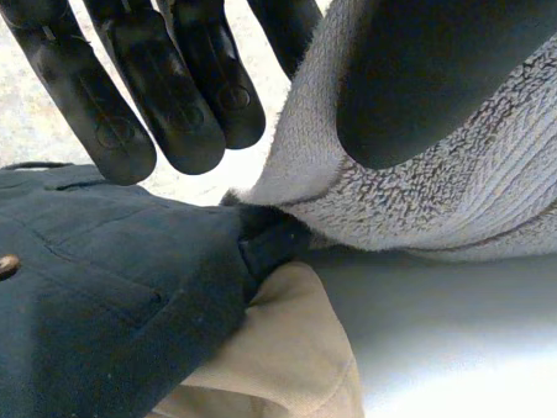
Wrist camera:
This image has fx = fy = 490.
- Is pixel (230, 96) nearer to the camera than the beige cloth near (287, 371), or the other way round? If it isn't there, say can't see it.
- Pretty sure it's pixel (230, 96).
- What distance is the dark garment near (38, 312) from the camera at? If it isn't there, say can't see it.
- It's about 5.8 inches away.
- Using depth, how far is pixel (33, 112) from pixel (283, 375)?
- It's about 19.2 inches.
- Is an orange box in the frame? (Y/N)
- N.
